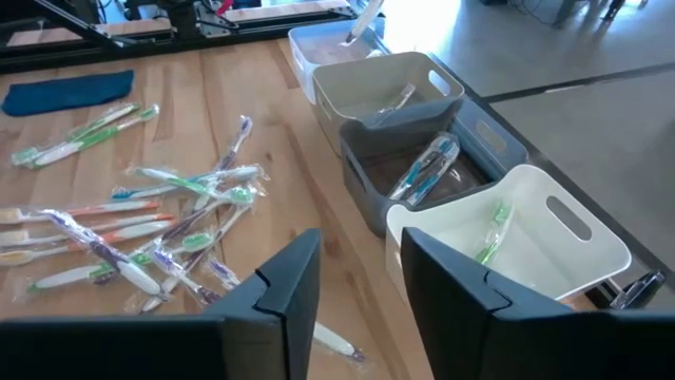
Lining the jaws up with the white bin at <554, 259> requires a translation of nine inches to the right and six inches down.
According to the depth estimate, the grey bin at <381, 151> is nineteen inches from the camera.
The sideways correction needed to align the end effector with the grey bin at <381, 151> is two inches to the right.
